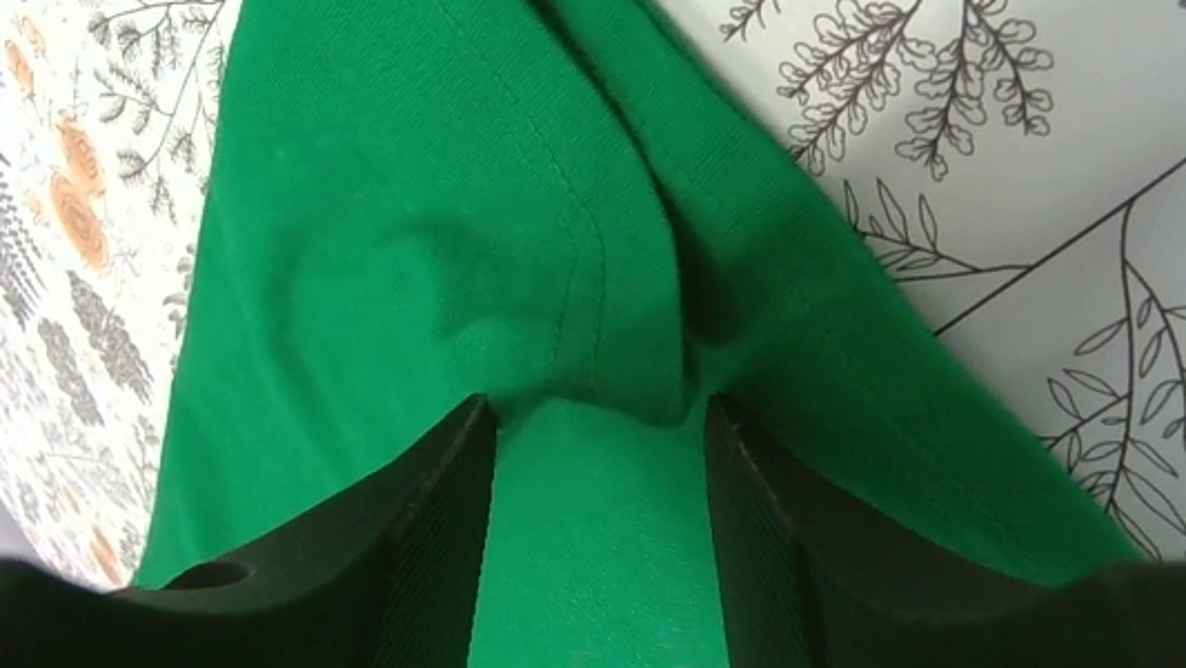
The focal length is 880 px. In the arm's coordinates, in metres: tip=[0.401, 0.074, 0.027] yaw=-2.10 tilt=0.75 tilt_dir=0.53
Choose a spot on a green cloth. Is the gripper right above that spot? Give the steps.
Green cloth: at (483, 183)
Going straight down, the gripper lands at: (619, 400)
Offset right in the picture ≈ -0.031 m
Offset up in the picture ≈ 0.033 m
Picture right, in the arm's axes = (cos(yaw), sin(yaw)) = (cos(-2.10), sin(-2.10)) = (-0.505, -0.863)
Picture up, in the arm's axes = (-sin(yaw), cos(yaw)) = (0.863, -0.505)
Move = offset right × picture right + offset up × picture up = -0.031 × (-0.505, -0.863) + 0.033 × (0.863, -0.505) = (0.044, 0.010) m
Target = tip + move = (0.401, 0.074) + (0.044, 0.010) = (0.445, 0.084) m
Distance to move = √(0.044² + 0.010²) = 0.045 m
Lined up (within 0.02 m)? 0.045 ≥ 0.02, so no
